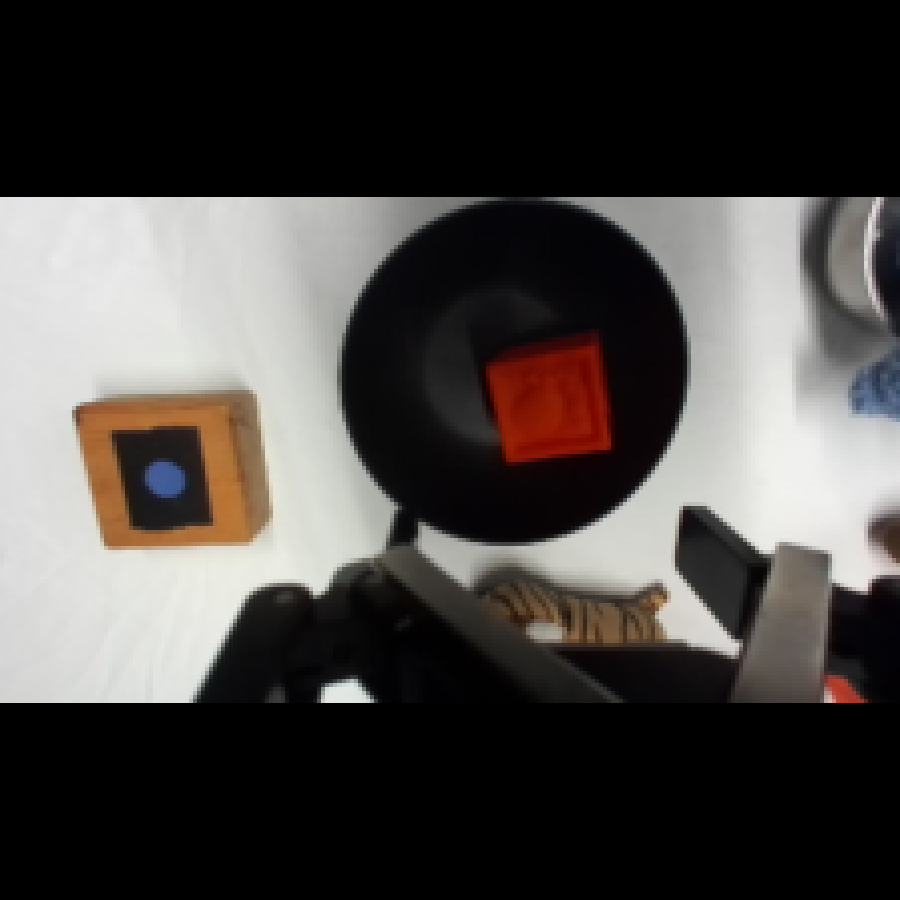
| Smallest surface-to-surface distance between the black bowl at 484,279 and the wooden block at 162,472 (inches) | 2.7 inches |
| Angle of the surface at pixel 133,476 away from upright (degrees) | 89° |
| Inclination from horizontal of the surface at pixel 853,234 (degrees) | 79° |
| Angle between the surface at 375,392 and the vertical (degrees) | 25° |
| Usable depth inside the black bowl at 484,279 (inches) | 2.4 inches |
